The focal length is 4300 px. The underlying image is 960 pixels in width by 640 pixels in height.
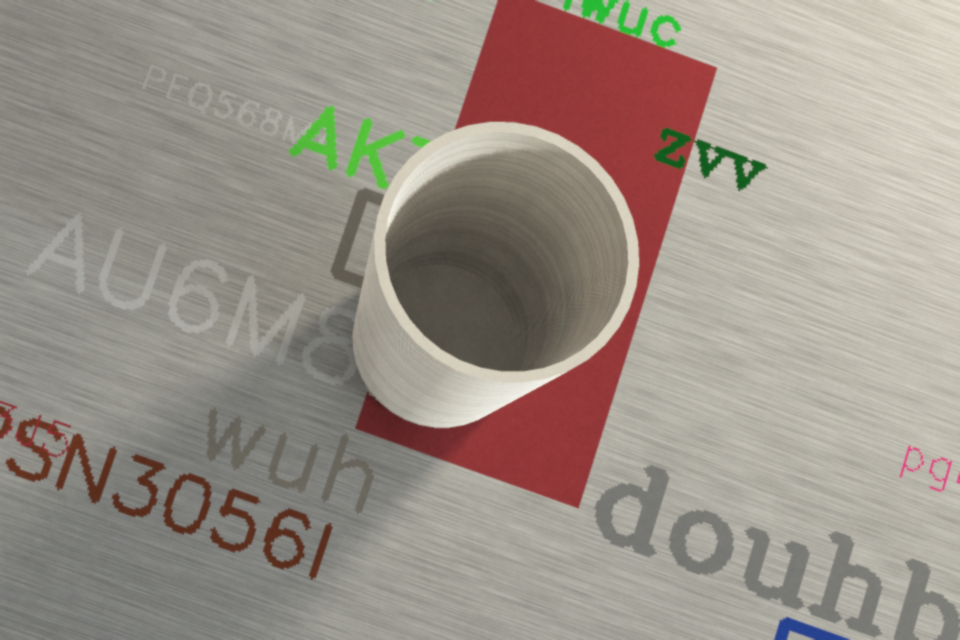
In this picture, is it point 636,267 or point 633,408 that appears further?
point 633,408

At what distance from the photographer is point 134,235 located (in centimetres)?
125.7

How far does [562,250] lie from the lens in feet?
3.998

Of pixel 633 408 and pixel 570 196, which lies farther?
pixel 633 408

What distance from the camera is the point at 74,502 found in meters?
1.234

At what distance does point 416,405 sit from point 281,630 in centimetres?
7.6

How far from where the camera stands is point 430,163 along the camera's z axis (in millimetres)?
1178

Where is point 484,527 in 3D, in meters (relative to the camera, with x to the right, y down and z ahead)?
(0.001, 0.061, 1.255)

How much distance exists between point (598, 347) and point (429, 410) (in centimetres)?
8.2

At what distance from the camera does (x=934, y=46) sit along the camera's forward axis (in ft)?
4.328

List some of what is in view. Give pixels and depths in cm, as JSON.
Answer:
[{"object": "cup", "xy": [491, 272], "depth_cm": 126.2}]

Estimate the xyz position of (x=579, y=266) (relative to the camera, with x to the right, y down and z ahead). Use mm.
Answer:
(28, -15, 1211)

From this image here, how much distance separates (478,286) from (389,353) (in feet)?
0.260

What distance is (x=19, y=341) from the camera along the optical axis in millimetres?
1242

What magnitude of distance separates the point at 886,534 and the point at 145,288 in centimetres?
23.1

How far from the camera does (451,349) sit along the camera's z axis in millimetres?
1262

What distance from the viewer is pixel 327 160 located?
4.178 feet
